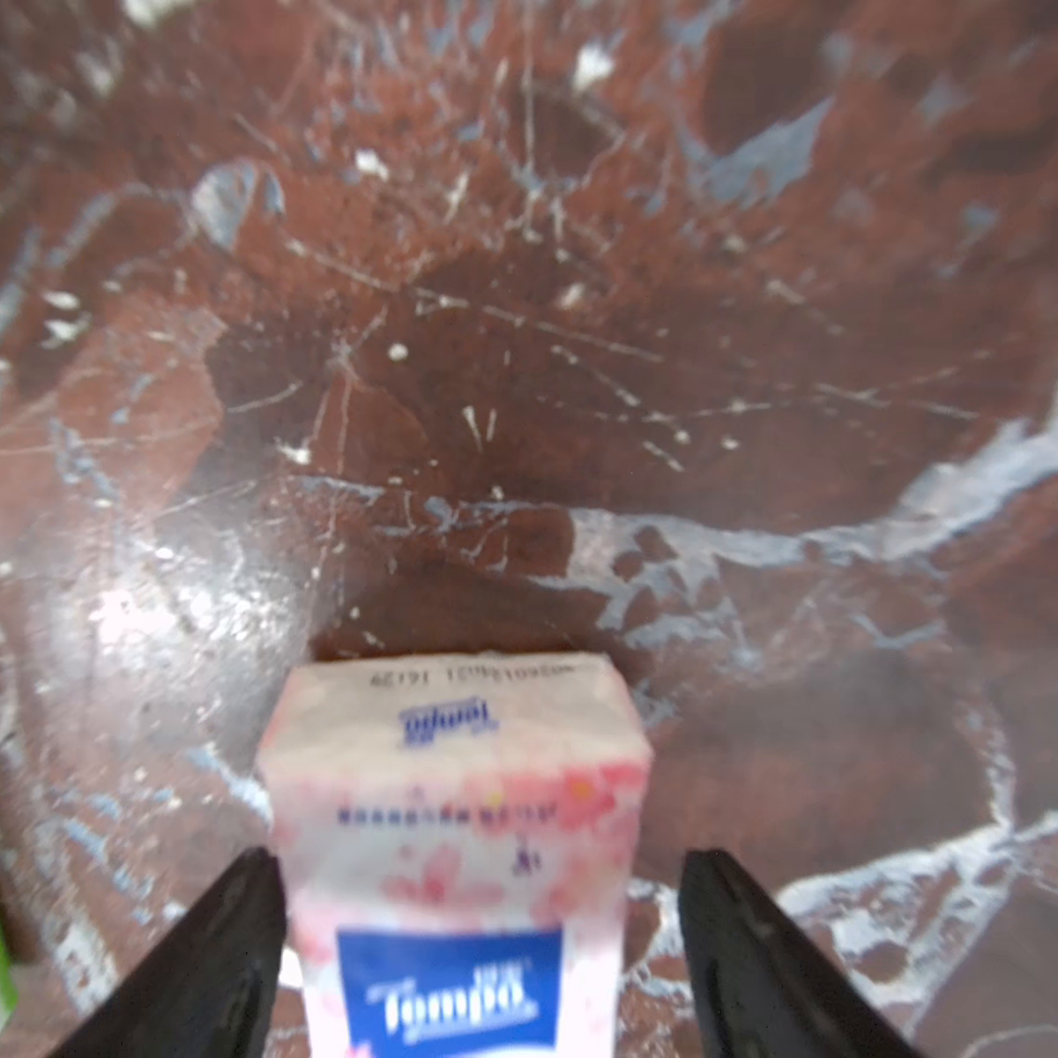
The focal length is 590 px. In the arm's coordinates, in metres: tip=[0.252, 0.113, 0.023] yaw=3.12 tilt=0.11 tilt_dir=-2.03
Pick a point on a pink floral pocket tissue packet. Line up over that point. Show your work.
Pink floral pocket tissue packet: at (457, 773)
Going straight down, the gripper lands at: (484, 870)
Offset right in the picture ≈ -0.005 m
Offset up in the picture ≈ 0.026 m
Picture right, in the arm's axes = (cos(yaw), sin(yaw)) = (cos(3.12), sin(3.12)) = (-1.000, 0.022)
Picture up, in the arm's axes = (-sin(yaw), cos(yaw)) = (-0.022, -1.000)
Move = offset right × picture right + offset up × picture up = -0.005 × (-1.000, 0.022) + 0.026 × (-0.022, -1.000) = (0.004, -0.026) m
Target = tip + move = (0.252, 0.113) + (0.004, -0.026) = (0.256, 0.087) m
Length of the move = √(0.004² + (-0.026)²) = 0.026 m
Lined up to begin with (within 0.02 m)? 0.026 ≥ 0.02, so no
